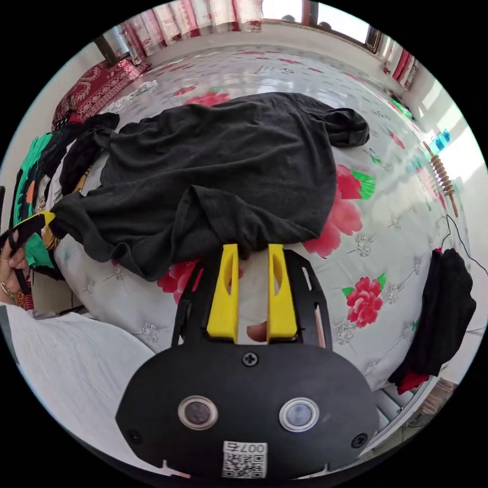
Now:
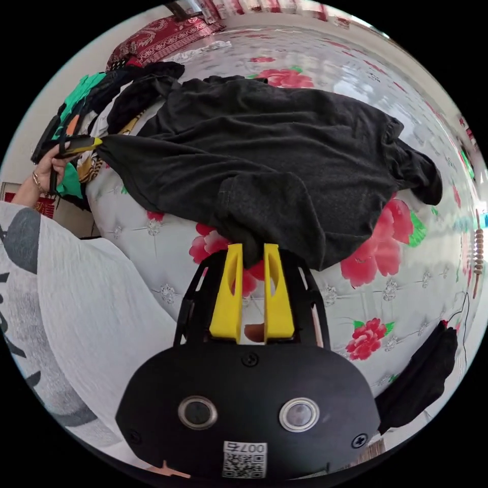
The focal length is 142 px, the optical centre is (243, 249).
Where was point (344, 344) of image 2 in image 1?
[344, 316]
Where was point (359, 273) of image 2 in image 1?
[323, 243]
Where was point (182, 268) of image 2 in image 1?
[157, 301]
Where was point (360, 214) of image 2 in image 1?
[301, 192]
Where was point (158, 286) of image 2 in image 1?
[139, 328]
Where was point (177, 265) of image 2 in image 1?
[150, 300]
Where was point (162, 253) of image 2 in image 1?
[134, 294]
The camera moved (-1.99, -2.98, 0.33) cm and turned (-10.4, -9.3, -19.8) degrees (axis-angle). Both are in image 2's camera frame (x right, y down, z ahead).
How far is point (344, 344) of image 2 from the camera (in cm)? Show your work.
Same point in image 1: (344, 316)
Lens distortion: too large to triangulate
Depth by eye ≈ 16.2 cm
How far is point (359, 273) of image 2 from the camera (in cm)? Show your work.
Same point in image 1: (323, 243)
Lens distortion: too large to triangulate
Depth by eye ≈ 16.3 cm
